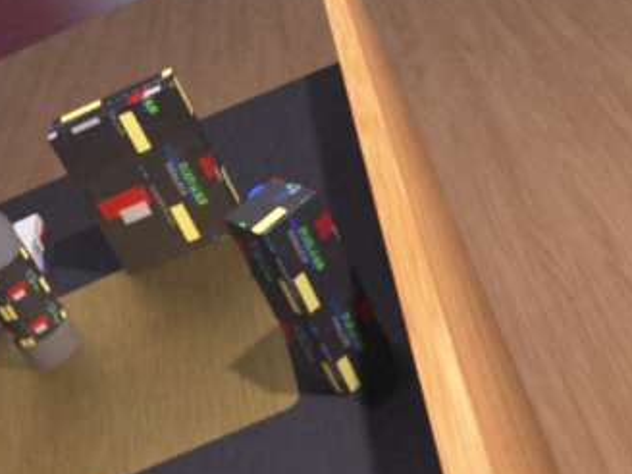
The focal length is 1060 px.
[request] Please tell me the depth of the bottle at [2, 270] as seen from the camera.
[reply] 4.0 ft
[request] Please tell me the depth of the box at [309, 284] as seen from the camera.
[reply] 3.2 ft
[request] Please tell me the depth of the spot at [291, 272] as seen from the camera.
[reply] 3.2 ft
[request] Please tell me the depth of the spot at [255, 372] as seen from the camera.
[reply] 3.7 ft
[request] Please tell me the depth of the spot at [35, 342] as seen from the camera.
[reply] 4.2 ft
